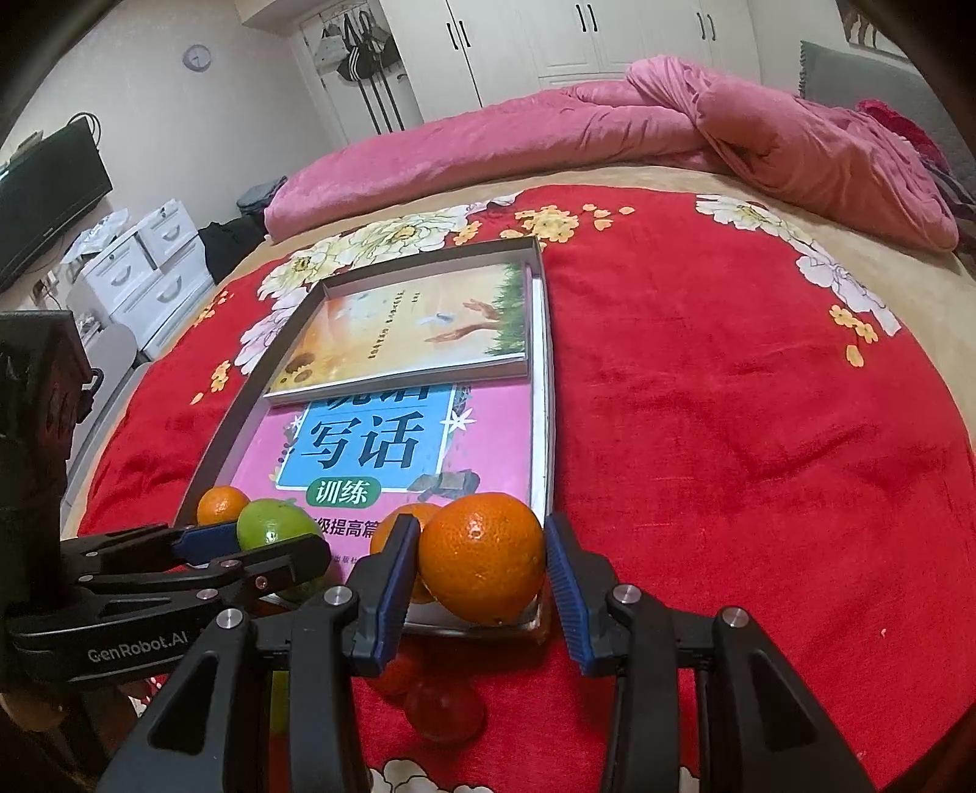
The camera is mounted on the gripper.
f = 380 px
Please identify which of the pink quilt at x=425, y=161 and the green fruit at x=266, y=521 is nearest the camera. green fruit
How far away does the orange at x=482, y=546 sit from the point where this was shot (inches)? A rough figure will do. 4
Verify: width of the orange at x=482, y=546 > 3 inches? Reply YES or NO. NO
